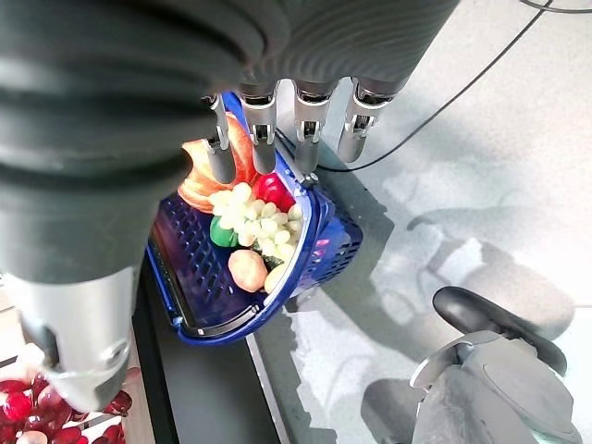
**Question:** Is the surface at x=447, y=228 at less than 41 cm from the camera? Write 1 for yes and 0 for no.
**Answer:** 0

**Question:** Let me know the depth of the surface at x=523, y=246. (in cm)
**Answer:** 53.1 cm

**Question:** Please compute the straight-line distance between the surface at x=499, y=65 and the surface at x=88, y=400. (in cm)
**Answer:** 78.5 cm

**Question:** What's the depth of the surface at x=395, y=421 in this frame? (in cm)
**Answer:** 62.8 cm

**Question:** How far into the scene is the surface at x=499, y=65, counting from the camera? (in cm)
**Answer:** 57.4 cm

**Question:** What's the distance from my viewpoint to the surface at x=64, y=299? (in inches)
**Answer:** 2.4 in

